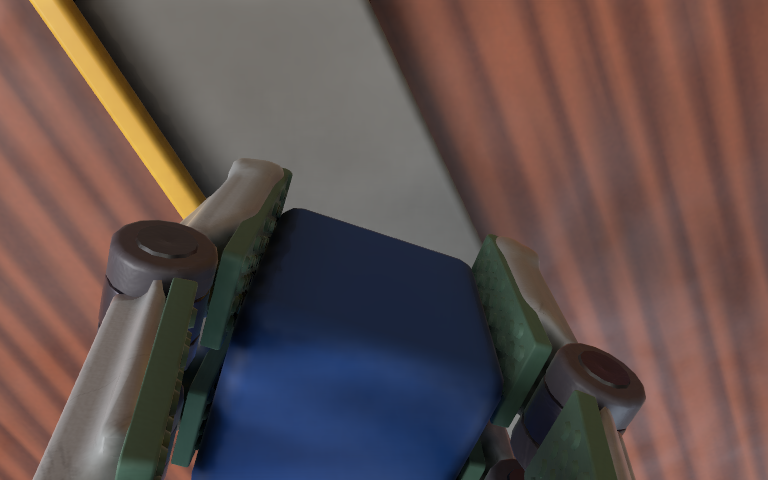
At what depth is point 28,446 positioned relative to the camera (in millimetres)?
248

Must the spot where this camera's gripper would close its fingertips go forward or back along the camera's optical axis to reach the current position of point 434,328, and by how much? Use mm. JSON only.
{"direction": "back", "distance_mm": 25}

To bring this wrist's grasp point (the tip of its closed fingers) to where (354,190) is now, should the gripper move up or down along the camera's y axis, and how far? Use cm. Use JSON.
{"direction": "up", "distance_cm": 3.6}

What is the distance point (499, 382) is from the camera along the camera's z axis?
10.4 cm

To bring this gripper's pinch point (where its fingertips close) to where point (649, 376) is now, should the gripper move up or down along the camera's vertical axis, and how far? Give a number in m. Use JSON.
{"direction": "down", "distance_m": 0.036}

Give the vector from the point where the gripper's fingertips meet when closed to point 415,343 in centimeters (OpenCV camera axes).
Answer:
(1.2, -0.1, -3.1)

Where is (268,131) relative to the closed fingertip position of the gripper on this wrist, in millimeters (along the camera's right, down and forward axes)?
(-29, -53, 44)

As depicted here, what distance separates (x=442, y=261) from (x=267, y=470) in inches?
2.34

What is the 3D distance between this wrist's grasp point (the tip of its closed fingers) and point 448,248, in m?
0.070

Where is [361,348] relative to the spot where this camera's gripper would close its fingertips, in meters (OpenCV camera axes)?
(0.002, -0.001, -0.035)

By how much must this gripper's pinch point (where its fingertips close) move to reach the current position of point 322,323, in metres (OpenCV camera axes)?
(-0.004, -0.005, -0.035)

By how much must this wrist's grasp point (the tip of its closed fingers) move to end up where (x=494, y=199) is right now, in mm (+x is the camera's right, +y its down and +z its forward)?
(44, -34, 68)

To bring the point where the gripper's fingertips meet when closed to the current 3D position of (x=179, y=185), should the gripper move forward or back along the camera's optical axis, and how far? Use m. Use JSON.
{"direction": "forward", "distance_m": 0.041}

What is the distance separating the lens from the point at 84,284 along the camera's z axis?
215mm

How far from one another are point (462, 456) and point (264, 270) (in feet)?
0.167

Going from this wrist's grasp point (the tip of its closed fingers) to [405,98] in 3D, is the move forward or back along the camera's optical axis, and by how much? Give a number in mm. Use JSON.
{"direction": "forward", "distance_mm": 41}

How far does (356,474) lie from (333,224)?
54 mm

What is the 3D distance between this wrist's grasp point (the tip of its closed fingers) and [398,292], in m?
0.022

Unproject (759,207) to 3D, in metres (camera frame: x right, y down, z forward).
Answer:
(0.132, -0.011, 0.205)

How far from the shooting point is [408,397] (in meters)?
0.102
